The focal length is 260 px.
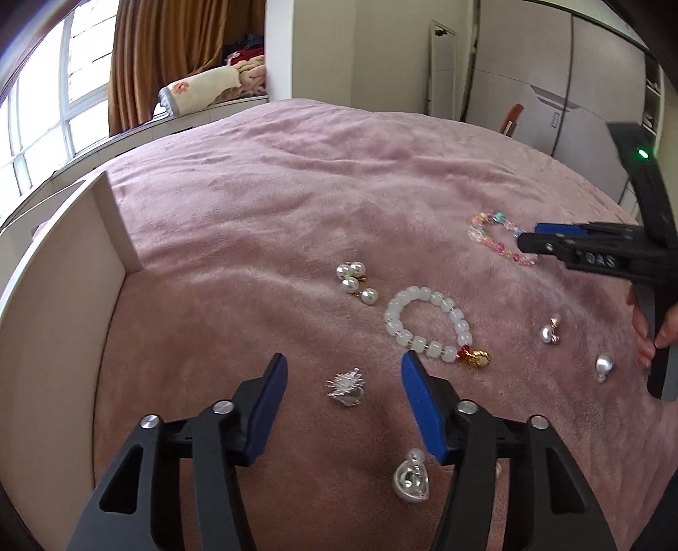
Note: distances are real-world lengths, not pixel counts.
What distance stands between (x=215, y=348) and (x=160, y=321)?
5.3 centimetres

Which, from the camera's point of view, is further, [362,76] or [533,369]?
[362,76]

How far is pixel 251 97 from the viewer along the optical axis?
1165 millimetres

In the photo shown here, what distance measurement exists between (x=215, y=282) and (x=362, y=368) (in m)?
0.12

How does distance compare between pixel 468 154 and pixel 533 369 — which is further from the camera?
pixel 468 154

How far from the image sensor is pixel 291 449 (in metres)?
0.11

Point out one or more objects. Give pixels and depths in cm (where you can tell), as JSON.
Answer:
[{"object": "silver brooch", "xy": [345, 387], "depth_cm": 13.2}, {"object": "white box", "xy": [64, 297]}, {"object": "pink blanket", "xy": [297, 191], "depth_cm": 26.9}, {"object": "white bead bracelet", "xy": [428, 324]}]

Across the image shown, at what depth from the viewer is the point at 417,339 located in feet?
0.51

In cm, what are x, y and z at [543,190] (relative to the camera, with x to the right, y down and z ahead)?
(41.3, -21.0, 38.4)

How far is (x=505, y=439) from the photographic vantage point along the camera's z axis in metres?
0.06

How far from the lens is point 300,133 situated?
1.296ft

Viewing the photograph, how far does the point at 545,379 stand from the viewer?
0.435 ft

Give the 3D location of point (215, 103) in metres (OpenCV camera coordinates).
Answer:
(-0.719, -1.080, 1.066)

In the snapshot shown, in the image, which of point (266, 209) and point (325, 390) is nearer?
point (325, 390)

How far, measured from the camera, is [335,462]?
105 millimetres

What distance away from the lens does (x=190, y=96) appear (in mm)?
922

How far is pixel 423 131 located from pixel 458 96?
2.18 metres

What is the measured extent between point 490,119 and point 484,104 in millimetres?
162
